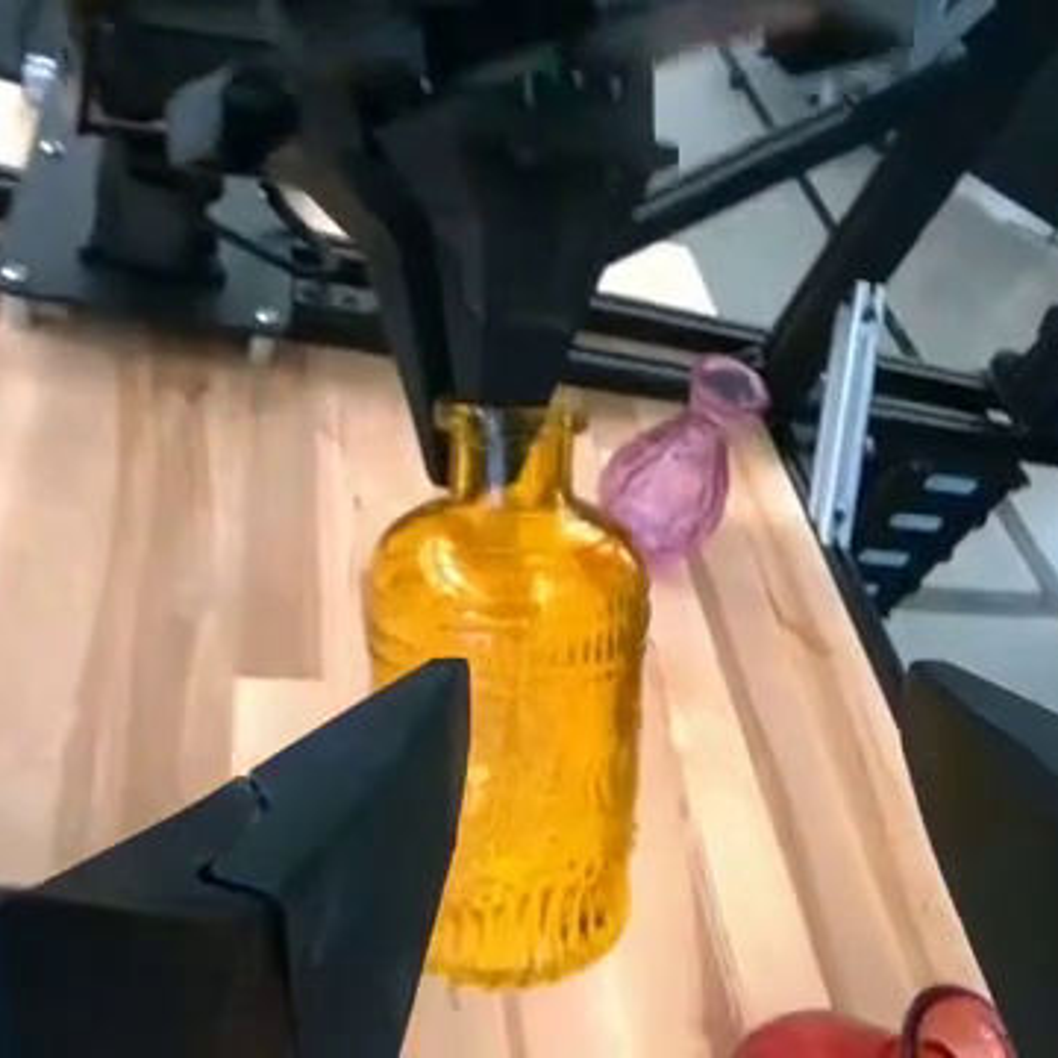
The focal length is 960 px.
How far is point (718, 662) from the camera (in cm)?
46.7
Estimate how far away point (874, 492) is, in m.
0.694
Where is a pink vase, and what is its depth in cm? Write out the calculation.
Position in the image: (662, 474)
Endpoints: (655, 426), (727, 491)
Span in the image = √((727 - 655)² + (491 - 426)²) = 97 px
Real span ≈ 4.7 cm
Distance = focal length × real span / span in the image = 960 × 4.7 / 97 = 46.5 cm
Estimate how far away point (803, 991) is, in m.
0.370
